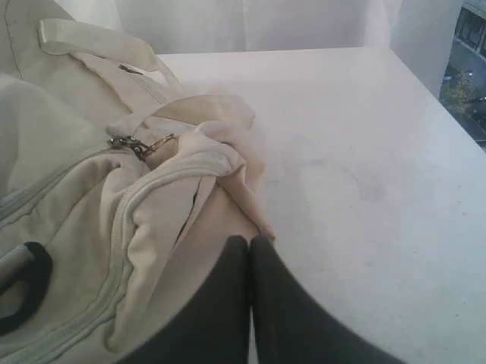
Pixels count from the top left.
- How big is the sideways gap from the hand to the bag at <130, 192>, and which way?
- The horizontal offset in the image from the tool tip to the bag at <130, 192> is 6.4 centimetres left.
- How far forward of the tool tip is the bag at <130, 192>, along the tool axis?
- Projected onto the approach axis, the distance from the fingertips to the bag at <130, 192> comes to 9.3 centimetres.
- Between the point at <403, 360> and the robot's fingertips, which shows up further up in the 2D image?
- The robot's fingertips are further up in the 2D image.
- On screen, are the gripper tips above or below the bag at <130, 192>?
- In the frame, the gripper tips are below the bag at <130, 192>.
